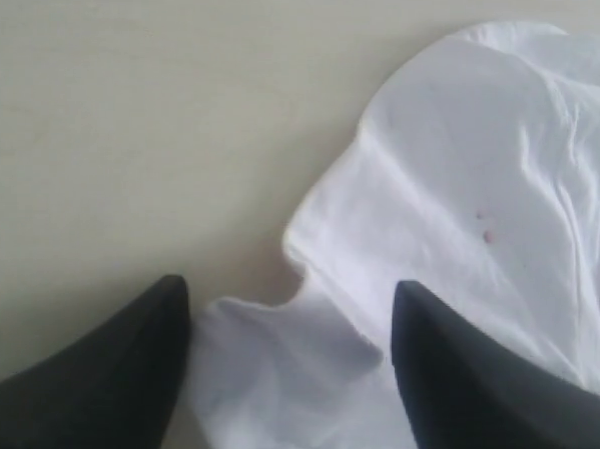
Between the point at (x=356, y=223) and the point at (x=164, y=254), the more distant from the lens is the point at (x=356, y=223).
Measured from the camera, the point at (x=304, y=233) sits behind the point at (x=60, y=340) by 3.2cm.
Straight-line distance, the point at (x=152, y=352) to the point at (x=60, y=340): 2.8cm.
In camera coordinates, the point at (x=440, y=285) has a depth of 17.4cm.
